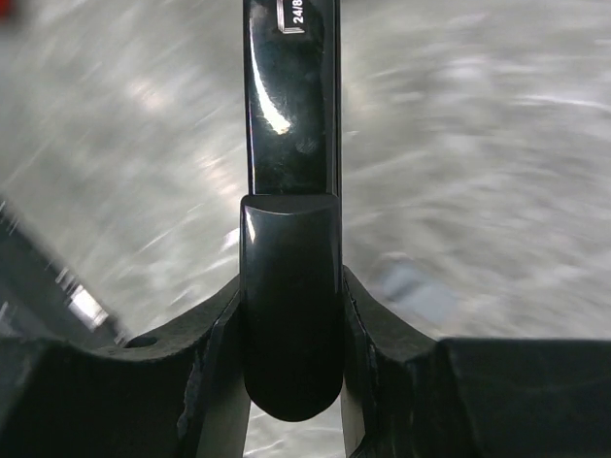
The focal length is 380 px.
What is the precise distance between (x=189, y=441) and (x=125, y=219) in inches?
8.87

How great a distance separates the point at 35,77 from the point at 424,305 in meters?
0.303

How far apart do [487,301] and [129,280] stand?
24.5 cm

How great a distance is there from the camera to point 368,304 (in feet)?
0.334

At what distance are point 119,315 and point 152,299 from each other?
0.095 feet

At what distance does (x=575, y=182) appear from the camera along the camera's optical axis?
0.229m

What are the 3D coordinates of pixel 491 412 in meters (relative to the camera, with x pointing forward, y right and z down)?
(0.031, 0.015, 0.015)

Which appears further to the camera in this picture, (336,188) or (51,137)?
(51,137)

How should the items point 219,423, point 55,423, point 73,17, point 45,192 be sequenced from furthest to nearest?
point 45,192, point 73,17, point 219,423, point 55,423

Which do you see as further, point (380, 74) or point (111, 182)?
point (111, 182)

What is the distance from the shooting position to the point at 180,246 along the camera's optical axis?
10.44 inches

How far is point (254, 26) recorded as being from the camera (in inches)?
3.74

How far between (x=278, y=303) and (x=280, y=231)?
20mm

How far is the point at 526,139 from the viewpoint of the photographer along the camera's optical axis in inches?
9.00

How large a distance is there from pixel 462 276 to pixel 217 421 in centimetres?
20.0

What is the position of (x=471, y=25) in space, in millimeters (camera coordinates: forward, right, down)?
(224, 99, -121)

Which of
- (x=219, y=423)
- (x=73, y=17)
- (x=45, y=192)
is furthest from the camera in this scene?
(x=45, y=192)

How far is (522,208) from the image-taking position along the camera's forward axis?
0.235 metres

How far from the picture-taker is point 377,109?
0.237 m

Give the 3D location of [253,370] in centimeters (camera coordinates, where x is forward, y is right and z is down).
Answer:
(10.7, -1.5, 4.0)

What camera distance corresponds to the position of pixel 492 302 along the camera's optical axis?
0.245m

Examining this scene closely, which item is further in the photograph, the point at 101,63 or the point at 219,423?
the point at 101,63

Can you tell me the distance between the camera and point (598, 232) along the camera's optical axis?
0.758ft
